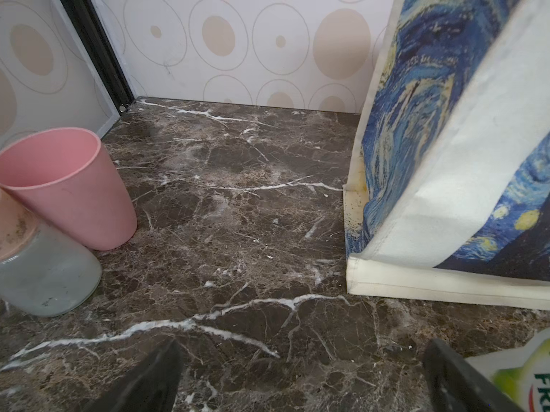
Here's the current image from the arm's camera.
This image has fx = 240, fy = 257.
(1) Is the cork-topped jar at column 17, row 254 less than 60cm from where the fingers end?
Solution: yes
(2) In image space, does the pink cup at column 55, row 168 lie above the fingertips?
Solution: Yes.
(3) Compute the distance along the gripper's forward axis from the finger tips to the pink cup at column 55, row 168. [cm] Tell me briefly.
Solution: The pink cup is 16.9cm ahead.
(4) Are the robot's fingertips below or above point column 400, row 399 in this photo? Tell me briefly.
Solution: In the photo, the robot's fingertips are above point column 400, row 399.
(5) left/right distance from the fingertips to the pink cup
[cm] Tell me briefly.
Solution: My estimate is 24.1cm left.
